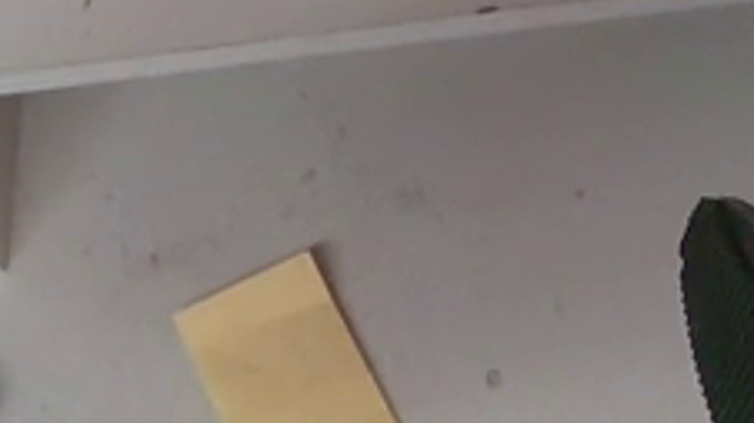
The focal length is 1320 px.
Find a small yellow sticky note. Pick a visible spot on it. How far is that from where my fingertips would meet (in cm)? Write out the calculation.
Where the fingertips would meet: pixel (282, 218), depth ≈ 14.9 cm
Small yellow sticky note: pixel (305, 414), depth ≈ 42.7 cm
Ahead = object depth − fingertip depth = 42.7 − 14.9 = 27.8 cm
Right of the fingertips ≈ 0.4 cm
Down from the fingertips ≈ 9.6 cm
Total distance = √(ahead² + right² + down²) = √(27.8² + 0.4² + 9.6²) = 29.4 cm
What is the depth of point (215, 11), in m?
0.373
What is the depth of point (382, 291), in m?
0.450
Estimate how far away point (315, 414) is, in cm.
42.7
